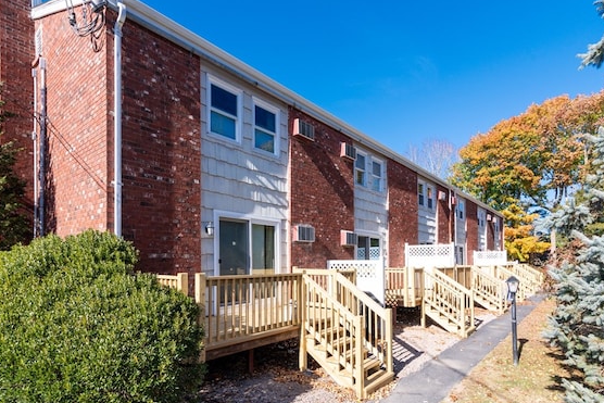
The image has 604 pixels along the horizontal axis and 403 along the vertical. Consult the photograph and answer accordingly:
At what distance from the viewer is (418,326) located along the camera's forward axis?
1091 centimetres

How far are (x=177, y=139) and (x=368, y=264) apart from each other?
5147 mm

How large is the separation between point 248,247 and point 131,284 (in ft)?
12.7

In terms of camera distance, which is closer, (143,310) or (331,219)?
(143,310)

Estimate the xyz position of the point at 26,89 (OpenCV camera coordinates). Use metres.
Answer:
(-5.83, -2.36, 8.21)

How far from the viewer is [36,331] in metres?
3.90

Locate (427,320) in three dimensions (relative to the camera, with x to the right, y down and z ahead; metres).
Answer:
(3.84, 3.65, 11.60)

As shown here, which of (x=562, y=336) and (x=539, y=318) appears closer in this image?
(x=562, y=336)

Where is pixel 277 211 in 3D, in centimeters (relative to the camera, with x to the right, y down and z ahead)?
(-58, 24, 920)

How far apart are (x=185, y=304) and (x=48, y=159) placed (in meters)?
5.19

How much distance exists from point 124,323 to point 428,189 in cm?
1657

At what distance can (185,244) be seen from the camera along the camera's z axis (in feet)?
22.3

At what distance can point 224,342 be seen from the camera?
561cm

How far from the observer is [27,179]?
7900 millimetres

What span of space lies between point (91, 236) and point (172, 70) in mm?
3411

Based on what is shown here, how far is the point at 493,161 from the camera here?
30546 millimetres

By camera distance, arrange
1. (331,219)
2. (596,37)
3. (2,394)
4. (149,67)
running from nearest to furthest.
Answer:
(2,394) → (596,37) → (149,67) → (331,219)

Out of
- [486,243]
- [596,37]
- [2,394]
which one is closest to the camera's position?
[2,394]

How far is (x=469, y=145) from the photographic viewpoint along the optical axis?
105 feet

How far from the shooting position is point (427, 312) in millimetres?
10821

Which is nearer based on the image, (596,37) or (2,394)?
(2,394)

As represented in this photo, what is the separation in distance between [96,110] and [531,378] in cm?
874

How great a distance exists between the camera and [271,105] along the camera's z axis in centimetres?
927
